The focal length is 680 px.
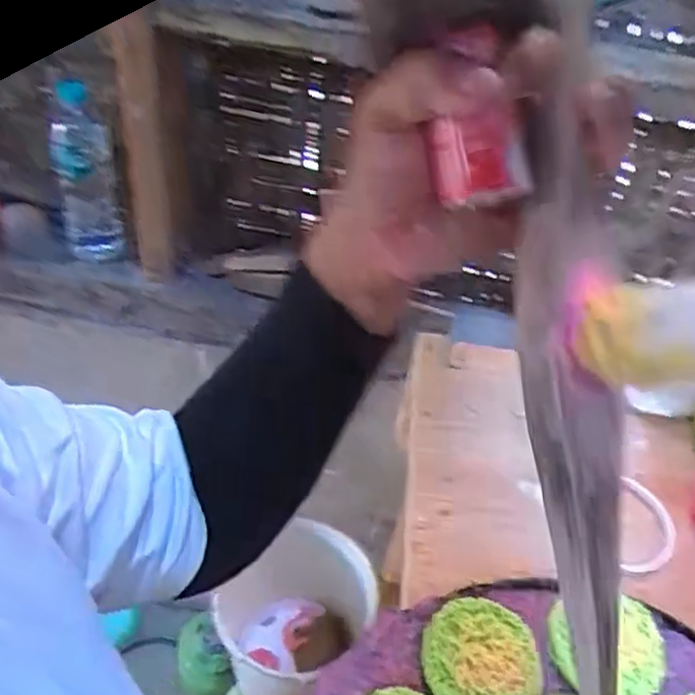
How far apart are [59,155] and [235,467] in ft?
2.106

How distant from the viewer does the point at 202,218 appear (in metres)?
0.930

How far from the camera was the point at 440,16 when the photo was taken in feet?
0.805

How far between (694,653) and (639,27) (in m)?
0.618

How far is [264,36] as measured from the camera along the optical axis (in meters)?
0.733

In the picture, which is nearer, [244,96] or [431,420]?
[431,420]

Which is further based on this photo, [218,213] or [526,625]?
[218,213]

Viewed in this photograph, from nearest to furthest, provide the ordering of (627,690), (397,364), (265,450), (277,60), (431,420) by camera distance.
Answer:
(265,450), (627,690), (431,420), (277,60), (397,364)

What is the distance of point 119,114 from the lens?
829mm

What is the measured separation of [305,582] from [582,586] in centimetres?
86.9

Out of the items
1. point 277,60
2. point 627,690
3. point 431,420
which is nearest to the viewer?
point 627,690

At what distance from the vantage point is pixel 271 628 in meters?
1.151

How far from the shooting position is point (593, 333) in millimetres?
254

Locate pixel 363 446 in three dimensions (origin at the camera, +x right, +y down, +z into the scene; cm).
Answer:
(2.3, 14.4, 98.8)

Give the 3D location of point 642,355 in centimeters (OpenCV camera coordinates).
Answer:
(10.8, 0.3, 24.9)

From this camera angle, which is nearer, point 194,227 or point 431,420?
point 431,420

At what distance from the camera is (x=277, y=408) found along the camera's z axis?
377mm

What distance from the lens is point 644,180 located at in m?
0.819

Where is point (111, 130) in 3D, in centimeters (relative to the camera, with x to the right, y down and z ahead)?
(-29.8, -27.3, 85.8)

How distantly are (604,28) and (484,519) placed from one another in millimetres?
549

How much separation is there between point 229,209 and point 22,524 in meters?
0.715

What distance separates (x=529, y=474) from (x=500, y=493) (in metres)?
0.032

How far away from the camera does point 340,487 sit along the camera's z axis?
1.074 metres
